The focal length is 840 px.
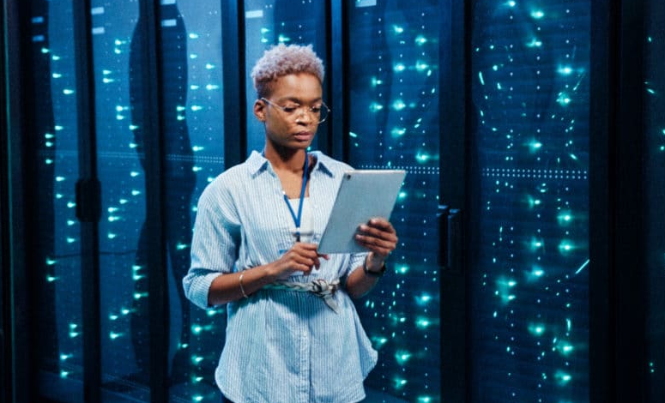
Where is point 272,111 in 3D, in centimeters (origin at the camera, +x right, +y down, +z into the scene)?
(-13, -20, 190)

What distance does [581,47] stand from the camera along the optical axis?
7.70 ft

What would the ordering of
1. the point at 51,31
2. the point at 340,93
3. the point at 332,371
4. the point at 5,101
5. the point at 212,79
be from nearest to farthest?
the point at 5,101, the point at 332,371, the point at 340,93, the point at 212,79, the point at 51,31

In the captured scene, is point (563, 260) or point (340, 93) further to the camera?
point (340, 93)

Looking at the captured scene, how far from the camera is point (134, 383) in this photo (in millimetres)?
4115

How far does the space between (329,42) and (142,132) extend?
1.35 metres

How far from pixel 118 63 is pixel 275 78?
7.97 feet

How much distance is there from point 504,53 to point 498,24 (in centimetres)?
9

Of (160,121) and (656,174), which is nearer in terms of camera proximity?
(656,174)

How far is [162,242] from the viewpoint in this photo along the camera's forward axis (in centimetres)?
383

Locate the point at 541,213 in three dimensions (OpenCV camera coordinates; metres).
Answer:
(0.62, 0.03, 2.49)

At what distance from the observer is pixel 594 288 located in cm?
228

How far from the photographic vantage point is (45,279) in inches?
184

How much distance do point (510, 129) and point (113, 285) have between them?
7.92 feet

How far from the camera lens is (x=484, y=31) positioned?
8.49 feet

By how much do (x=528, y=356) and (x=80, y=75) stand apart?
2817mm

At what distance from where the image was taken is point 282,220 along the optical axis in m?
1.90

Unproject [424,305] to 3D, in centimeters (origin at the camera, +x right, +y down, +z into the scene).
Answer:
(31, 35, 284)

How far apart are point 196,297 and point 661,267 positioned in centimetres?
121

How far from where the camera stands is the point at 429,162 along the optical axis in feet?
9.13

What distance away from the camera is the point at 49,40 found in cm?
457

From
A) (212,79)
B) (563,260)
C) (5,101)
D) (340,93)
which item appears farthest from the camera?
(212,79)

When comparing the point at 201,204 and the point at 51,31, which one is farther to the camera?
the point at 51,31
